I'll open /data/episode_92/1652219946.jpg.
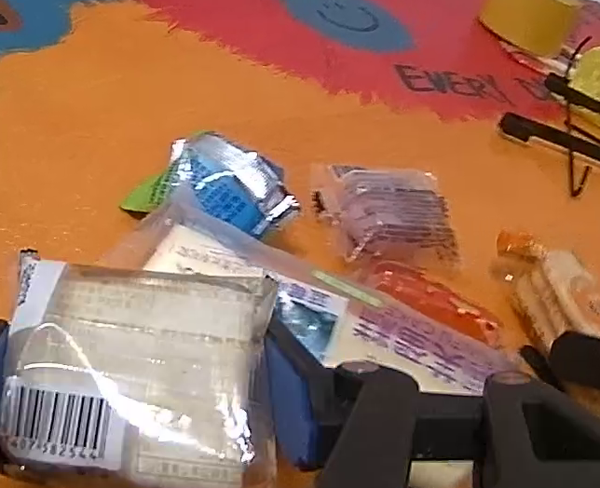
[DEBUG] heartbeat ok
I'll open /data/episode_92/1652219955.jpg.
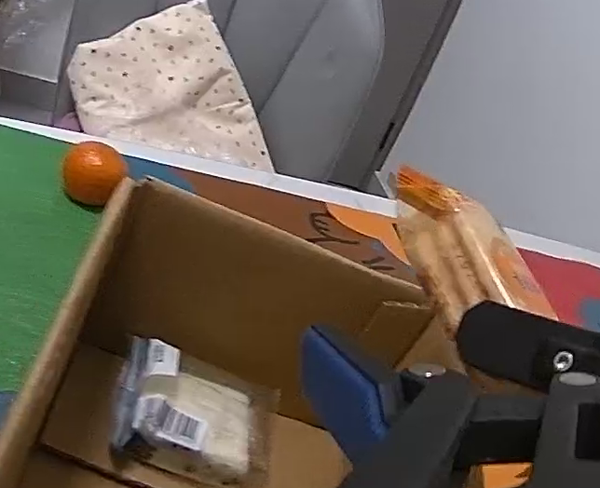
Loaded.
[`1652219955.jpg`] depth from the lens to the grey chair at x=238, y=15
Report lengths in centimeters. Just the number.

106.4

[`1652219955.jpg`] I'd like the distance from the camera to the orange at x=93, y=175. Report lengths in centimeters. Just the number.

43.0

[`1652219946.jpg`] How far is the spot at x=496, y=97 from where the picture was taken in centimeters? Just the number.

44.8

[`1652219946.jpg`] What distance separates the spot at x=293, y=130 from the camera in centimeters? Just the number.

33.1

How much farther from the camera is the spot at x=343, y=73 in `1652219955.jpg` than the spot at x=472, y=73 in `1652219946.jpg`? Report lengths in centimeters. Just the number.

57.7

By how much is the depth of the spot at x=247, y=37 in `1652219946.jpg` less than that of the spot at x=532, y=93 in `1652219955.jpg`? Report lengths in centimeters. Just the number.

131.7

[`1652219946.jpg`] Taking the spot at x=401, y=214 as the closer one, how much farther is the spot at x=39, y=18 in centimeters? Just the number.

5.4

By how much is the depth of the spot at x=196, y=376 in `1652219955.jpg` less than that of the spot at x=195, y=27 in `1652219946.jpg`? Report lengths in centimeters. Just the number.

5.9

